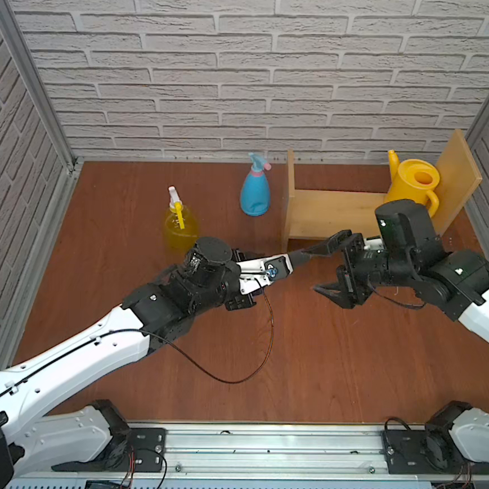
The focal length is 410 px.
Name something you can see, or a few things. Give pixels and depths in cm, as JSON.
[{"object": "small blue spray bottle", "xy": [254, 196], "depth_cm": 105.4}]
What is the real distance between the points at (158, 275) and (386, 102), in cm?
82.0
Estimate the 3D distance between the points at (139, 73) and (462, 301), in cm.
88.4
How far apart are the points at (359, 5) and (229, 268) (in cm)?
68.8
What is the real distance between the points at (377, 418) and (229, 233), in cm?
53.0
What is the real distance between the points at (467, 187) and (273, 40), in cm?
54.2
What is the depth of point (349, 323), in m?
0.917
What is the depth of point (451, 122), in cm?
116.4
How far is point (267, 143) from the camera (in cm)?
121.8
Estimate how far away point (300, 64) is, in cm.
102.2
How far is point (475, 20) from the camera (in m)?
0.931
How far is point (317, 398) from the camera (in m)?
0.821
